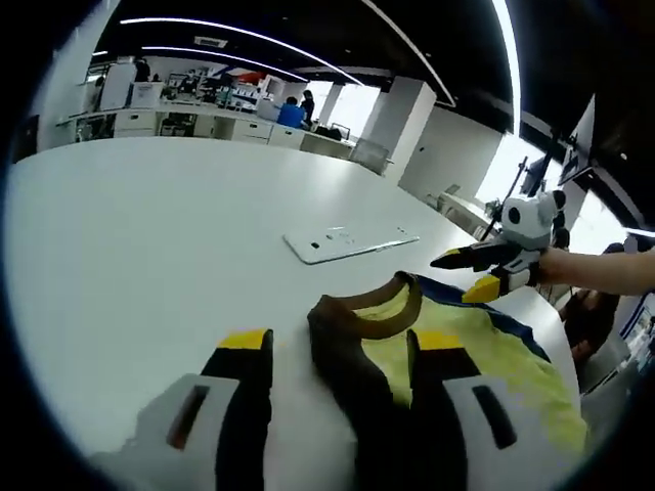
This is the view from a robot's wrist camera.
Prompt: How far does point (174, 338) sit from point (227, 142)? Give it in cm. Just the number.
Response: 65.8

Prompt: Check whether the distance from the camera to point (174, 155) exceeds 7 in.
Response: yes

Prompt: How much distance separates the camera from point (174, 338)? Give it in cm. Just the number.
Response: 10.3

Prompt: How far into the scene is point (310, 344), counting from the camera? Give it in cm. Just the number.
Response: 15.0

